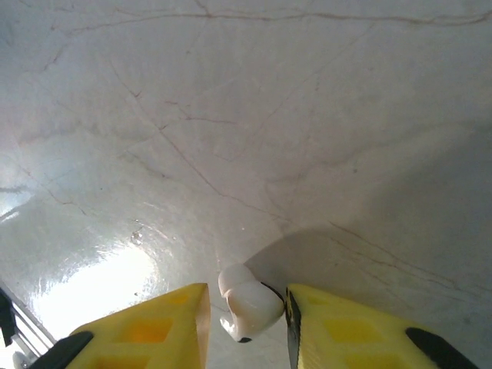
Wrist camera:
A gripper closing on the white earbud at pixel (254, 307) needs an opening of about 22 mm.
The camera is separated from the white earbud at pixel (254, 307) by 90 mm.
